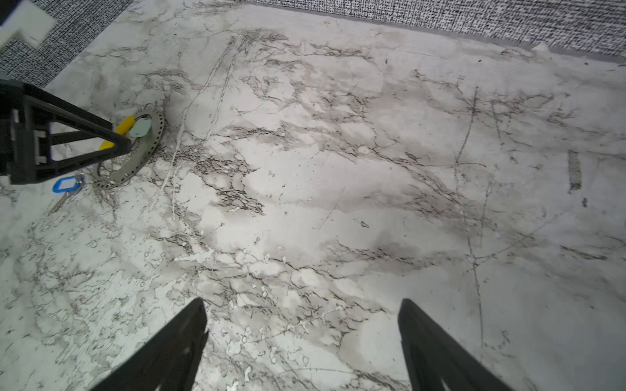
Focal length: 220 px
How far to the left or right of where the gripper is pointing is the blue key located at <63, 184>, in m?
left 0.351 metres
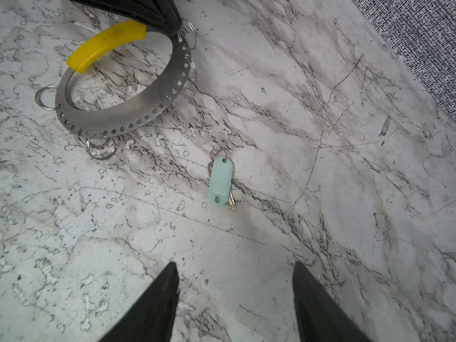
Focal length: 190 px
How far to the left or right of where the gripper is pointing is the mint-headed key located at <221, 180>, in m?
left 0.015 metres
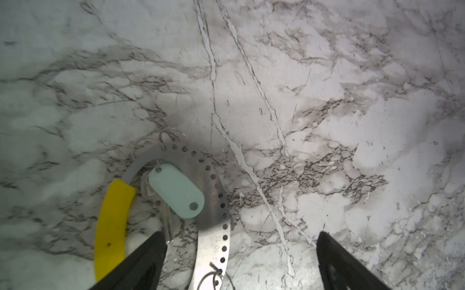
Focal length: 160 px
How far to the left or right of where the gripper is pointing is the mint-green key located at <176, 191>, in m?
left 0.048 metres
